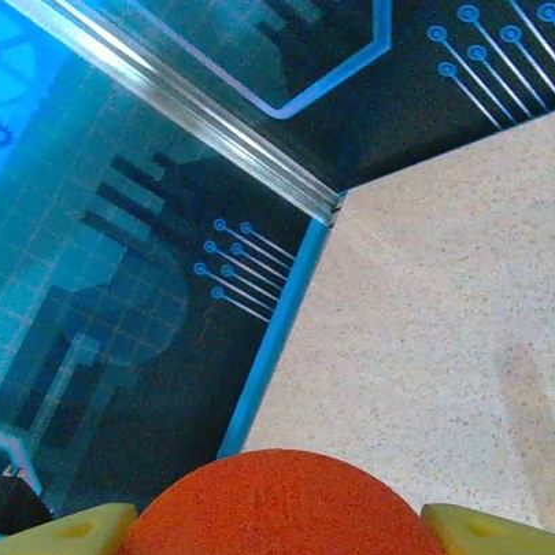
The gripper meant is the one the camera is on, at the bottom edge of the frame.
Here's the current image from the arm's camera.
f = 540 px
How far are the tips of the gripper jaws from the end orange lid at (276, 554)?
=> 2.0 cm
